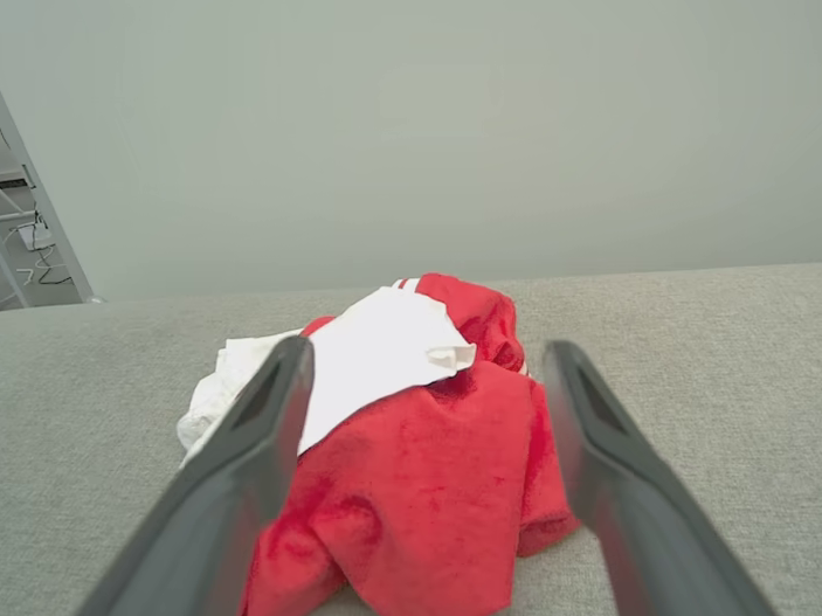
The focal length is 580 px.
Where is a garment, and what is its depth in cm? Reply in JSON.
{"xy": [427, 492], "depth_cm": 21.6}
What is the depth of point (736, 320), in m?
0.37
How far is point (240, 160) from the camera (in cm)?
71.5
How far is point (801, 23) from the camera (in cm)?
51.5
